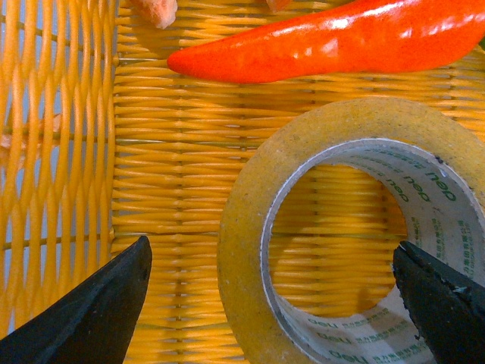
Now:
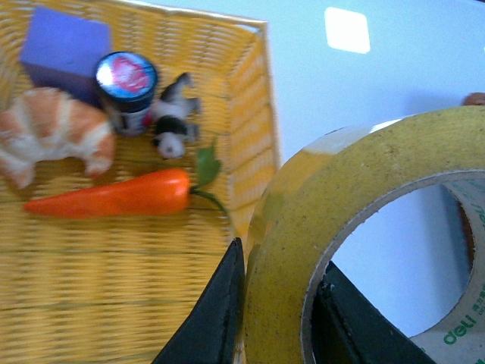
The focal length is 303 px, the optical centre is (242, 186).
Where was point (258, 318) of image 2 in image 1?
moved
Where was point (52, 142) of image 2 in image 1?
out of view
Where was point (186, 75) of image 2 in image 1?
out of view
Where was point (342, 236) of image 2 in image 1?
moved
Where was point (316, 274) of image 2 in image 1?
on the gripper
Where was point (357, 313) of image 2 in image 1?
on the gripper
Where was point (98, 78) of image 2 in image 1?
out of view
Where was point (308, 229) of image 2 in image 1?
moved
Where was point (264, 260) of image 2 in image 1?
moved
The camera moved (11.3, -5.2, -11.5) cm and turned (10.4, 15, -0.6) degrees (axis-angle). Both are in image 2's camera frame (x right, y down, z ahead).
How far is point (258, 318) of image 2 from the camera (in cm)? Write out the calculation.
In image 1: it moved, so can't triangulate
Estimated depth: about 7.7 cm
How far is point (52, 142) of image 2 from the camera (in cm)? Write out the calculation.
In image 1: out of view, so can't triangulate
Estimated depth: about 25.1 cm
